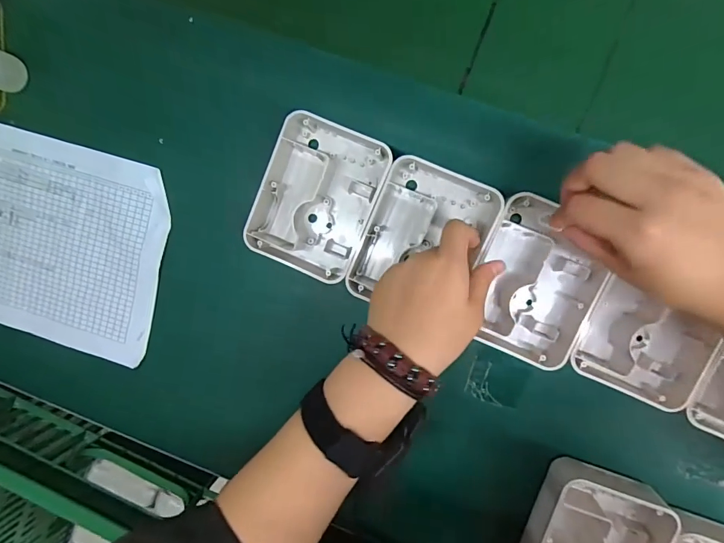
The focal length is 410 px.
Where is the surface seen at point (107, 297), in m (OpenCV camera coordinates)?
(-0.263, 0.026, 0.423)

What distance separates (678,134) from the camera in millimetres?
413

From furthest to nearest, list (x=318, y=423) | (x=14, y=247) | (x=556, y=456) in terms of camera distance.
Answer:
(x=14, y=247) > (x=556, y=456) > (x=318, y=423)

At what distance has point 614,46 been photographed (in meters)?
0.44

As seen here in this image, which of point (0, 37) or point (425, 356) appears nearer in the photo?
point (425, 356)

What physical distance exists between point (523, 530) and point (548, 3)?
1.851ft

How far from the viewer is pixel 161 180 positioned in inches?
15.69

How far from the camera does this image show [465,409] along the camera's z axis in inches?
15.53

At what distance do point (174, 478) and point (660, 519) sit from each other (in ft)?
1.59

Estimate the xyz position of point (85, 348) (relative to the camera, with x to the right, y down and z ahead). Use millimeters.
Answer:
(-283, 79, 420)

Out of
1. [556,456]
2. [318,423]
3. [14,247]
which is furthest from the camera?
[14,247]

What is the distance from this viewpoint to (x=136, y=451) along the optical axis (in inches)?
18.51

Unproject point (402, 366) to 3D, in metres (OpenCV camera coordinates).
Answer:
(0.024, 0.058, 0.249)

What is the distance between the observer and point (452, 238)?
0.28 meters

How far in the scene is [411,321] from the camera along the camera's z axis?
0.870ft

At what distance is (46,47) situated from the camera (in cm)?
39.8

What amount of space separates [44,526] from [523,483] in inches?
32.05

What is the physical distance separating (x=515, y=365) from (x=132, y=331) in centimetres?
38.5

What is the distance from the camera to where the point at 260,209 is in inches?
14.22

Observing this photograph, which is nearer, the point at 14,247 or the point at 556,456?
the point at 556,456

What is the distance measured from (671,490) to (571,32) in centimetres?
48.2

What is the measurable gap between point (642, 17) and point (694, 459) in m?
0.43

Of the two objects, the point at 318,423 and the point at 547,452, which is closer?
the point at 318,423
